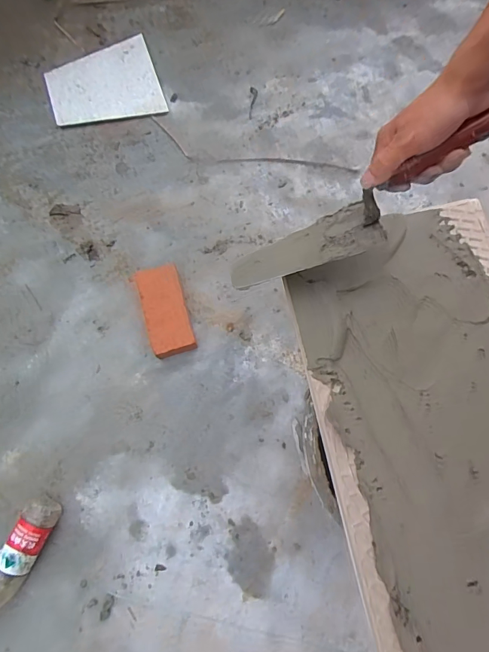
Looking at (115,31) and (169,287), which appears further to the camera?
(115,31)

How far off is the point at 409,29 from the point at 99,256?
3.206 feet

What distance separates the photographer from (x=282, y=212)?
0.96 meters

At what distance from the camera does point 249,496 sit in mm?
796

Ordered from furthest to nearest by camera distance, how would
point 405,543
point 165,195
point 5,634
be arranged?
point 165,195, point 5,634, point 405,543

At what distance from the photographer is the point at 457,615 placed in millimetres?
419

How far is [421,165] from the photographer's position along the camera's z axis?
1.393ft

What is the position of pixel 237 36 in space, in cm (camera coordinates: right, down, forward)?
(-1.8, -74.1, 105.6)

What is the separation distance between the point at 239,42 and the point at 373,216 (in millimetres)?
844

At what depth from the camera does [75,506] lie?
0.80 m

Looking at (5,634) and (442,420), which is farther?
(5,634)

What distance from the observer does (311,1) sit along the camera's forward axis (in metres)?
1.08

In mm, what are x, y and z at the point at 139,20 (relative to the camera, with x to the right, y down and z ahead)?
(-272, -792, 1069)

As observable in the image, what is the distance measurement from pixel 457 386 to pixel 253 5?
1.11 metres

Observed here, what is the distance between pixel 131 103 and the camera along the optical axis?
101.8 centimetres

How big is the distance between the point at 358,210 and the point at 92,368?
632 mm

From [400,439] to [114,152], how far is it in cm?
90.1

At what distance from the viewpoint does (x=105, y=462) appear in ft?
2.69

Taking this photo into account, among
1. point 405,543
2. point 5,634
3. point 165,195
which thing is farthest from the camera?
point 165,195

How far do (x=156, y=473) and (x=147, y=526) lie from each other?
97mm

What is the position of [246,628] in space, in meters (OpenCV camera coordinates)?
(0.004, 0.545, 0.743)

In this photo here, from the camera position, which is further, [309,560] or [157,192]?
[157,192]

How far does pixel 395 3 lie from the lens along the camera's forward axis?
3.558 feet
